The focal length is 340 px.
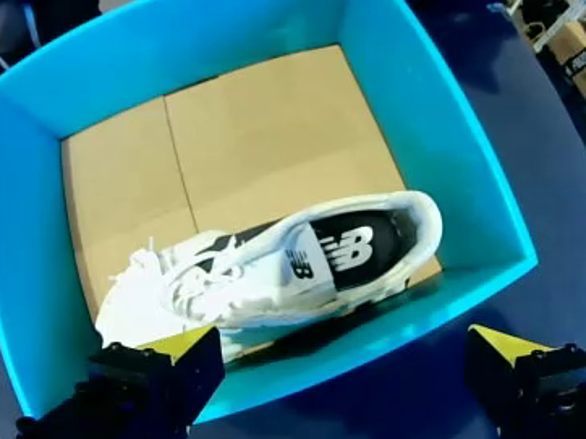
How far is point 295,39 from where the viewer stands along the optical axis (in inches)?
13.25

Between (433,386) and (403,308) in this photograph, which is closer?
(403,308)

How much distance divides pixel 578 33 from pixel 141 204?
1378 mm

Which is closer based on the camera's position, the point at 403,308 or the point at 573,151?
the point at 403,308

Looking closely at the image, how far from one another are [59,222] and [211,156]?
181 millimetres

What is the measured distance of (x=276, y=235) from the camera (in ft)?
0.730

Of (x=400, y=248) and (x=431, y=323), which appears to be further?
(x=400, y=248)

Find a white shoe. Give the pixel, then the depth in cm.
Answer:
(274, 266), 22.3 cm

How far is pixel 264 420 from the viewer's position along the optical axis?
28.8 cm

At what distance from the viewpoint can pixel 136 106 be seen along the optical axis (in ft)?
1.119

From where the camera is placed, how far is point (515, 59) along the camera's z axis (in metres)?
0.387

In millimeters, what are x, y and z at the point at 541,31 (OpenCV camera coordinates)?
(1023, -806, 995)

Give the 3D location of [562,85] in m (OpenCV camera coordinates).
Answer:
(0.995, -0.510, 0.911)

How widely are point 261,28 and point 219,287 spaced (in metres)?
0.247

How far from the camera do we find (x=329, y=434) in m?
0.286

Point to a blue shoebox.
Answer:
(31, 229)

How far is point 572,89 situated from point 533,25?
38.0 centimetres

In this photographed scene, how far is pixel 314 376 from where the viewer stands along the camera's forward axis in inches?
6.70

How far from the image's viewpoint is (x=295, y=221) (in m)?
0.223
